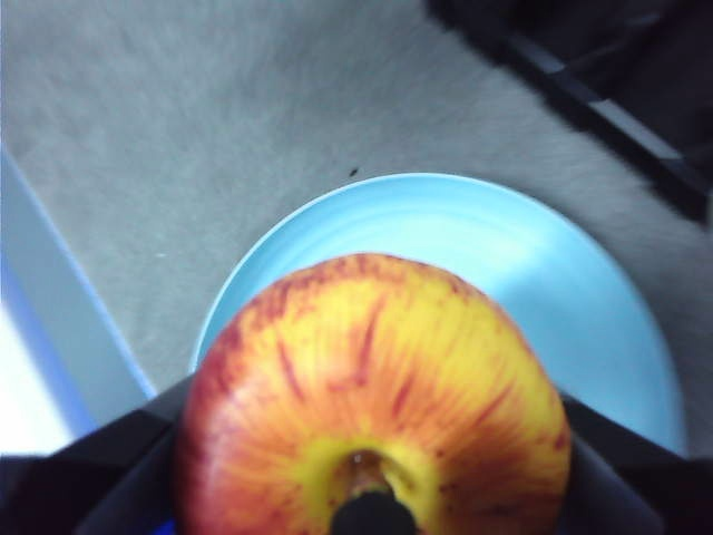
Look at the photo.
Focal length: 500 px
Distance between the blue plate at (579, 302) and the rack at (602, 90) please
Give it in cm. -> That's roughly 9.7 cm.
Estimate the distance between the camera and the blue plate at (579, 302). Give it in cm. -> That's 21.6 cm.
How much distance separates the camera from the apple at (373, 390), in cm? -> Around 7.5 cm.
